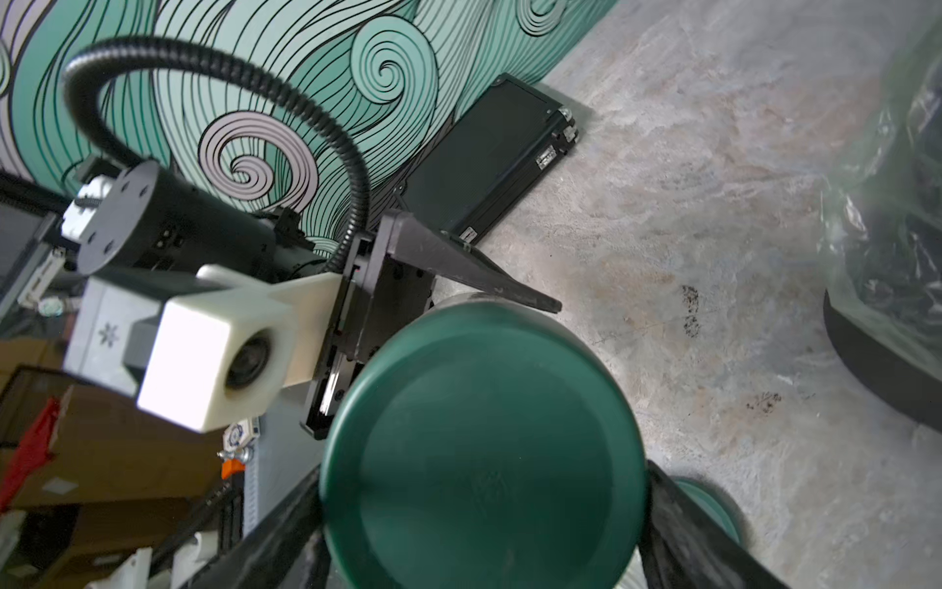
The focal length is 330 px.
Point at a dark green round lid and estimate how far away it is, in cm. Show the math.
Position in the image: (485, 479)
Opposite edges: (327, 445), (641, 445)
Apparent span = 641 − 327 = 314 px
Actual span ≈ 7.7 cm
Depth = focal length × actual span ÷ apparent span = 330 × 7.7 ÷ 314 = 8.1 cm
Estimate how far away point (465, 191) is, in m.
0.539
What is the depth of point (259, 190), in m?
0.605
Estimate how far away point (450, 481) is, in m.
0.082
